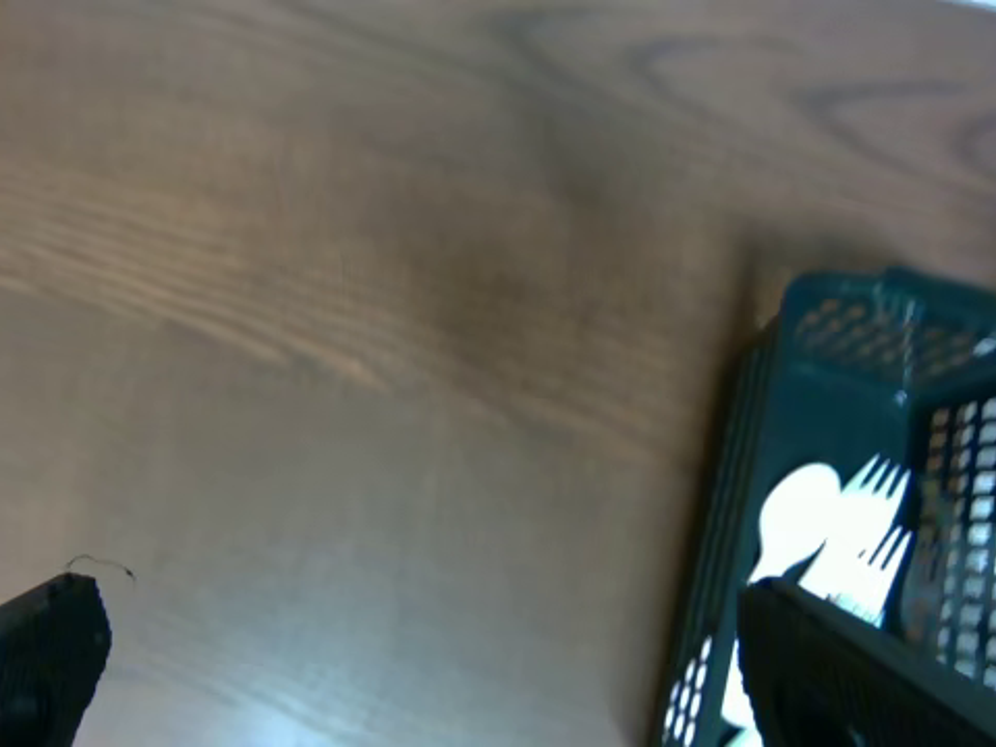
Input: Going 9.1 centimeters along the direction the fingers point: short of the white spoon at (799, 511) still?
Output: Yes.
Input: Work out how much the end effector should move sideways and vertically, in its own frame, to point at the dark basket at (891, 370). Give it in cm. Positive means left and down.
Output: (-25.5, 8.2)
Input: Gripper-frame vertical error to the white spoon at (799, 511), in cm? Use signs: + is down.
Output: 14.8
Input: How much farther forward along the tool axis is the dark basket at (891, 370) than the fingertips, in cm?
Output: 24.9
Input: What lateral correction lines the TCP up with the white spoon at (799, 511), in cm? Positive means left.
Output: -20.6
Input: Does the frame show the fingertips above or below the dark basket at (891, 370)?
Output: Below.
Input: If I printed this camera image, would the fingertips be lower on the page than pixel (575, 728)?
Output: No.
